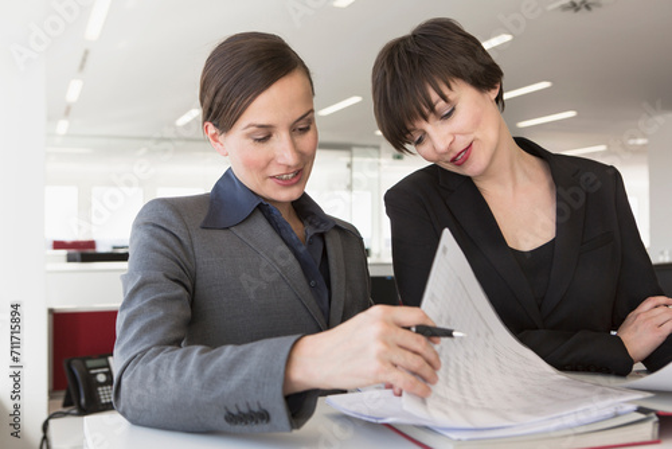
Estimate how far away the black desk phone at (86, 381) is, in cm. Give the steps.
Opposite edges: (89, 356), (89, 413)
True size parallel to the image plane ≈ 21.3 cm
Size in the image = 413 − 356 = 57 px
Focal length ≈ 670 px
Distance = focal length × true size ÷ size in the image = 670 × 21.3 ÷ 57 = 250.4 cm
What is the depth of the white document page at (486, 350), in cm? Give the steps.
Opposite edges: (442, 231), (642, 397)
True size parallel to the image plane ≈ 29.1 cm
Size in the image = √((642 − 442)² + (397 − 231)²) = 260 px
Distance = focal length × true size ÷ size in the image = 670 × 29.1 ÷ 260 = 75.0 cm
